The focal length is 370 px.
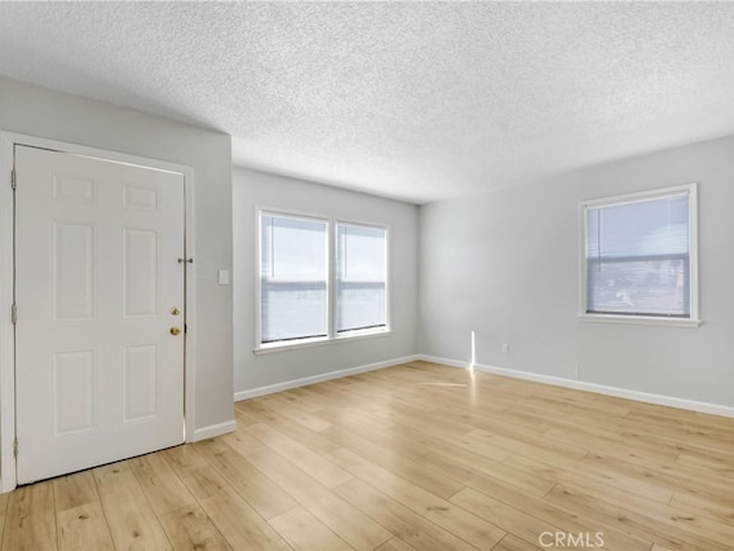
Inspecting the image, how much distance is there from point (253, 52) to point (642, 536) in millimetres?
3322

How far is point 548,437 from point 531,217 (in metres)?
2.82

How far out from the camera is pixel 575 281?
4373 mm

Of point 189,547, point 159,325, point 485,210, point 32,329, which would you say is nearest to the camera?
point 189,547

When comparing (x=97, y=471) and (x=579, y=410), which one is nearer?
(x=97, y=471)

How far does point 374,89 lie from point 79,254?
233cm

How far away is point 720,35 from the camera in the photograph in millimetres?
1957

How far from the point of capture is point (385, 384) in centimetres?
474

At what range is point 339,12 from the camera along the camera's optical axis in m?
1.82

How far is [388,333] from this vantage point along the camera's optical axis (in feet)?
18.9

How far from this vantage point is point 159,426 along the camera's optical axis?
2955 mm

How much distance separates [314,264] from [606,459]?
3.65 metres

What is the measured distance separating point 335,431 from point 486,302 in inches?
119

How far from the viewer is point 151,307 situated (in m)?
2.94

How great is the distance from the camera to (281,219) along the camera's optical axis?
15.3 ft

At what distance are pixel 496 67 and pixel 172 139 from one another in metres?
2.50

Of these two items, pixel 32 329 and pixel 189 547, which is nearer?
pixel 189 547

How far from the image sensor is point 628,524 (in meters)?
1.93

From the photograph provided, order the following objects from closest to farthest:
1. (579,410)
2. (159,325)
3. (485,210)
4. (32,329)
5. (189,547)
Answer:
1. (189,547)
2. (32,329)
3. (159,325)
4. (579,410)
5. (485,210)

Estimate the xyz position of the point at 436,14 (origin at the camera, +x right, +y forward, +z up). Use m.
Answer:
(0.34, 1.83, 1.28)

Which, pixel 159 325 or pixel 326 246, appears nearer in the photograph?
pixel 159 325

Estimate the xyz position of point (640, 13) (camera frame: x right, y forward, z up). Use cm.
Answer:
(136, 180, 130)

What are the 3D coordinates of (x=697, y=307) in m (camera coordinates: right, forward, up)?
(3.22, 3.52, -0.31)
